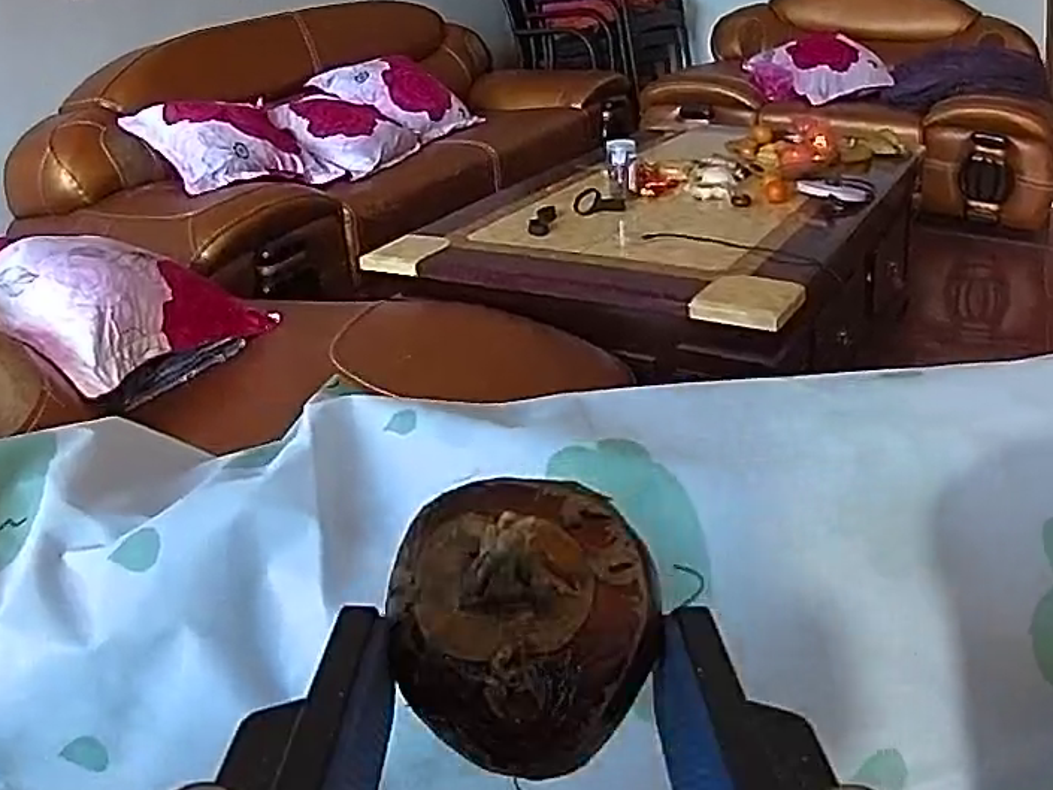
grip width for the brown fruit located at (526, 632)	35 millimeters.
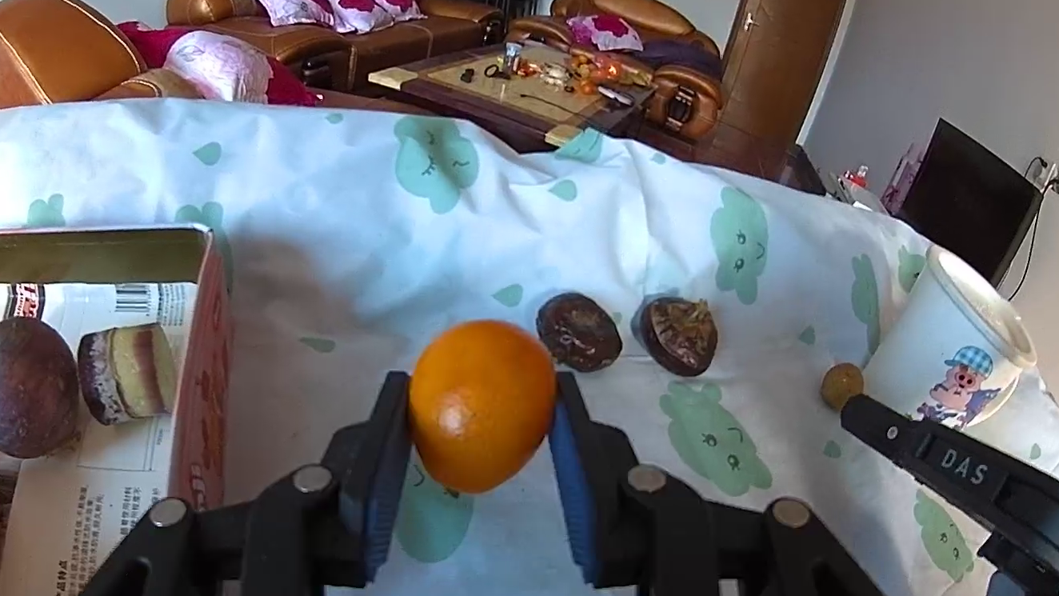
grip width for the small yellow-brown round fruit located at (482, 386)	32 millimeters.
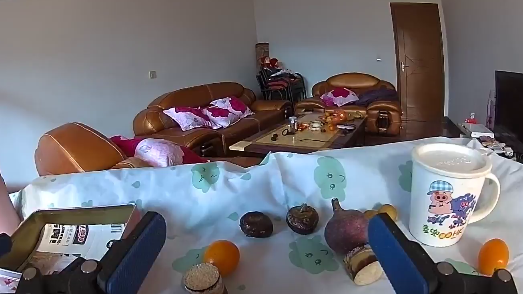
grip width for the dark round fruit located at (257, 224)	39 millimeters.
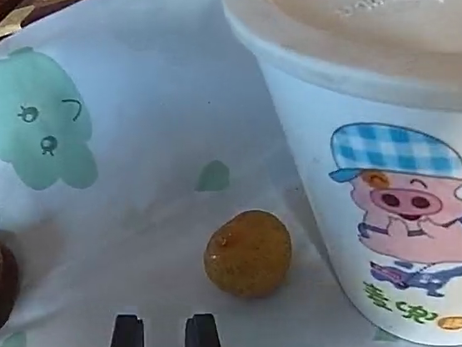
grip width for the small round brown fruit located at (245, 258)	26 millimeters.
